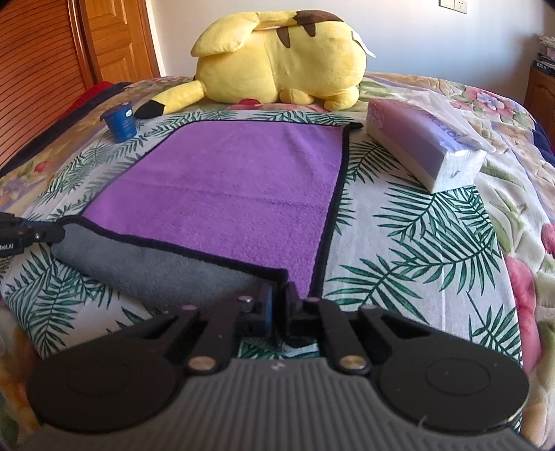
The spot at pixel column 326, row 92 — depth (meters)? 0.450
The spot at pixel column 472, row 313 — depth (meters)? 0.143
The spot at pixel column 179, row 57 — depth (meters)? 1.387
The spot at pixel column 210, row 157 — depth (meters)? 0.300
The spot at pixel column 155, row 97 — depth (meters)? 0.457
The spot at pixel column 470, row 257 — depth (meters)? 0.177
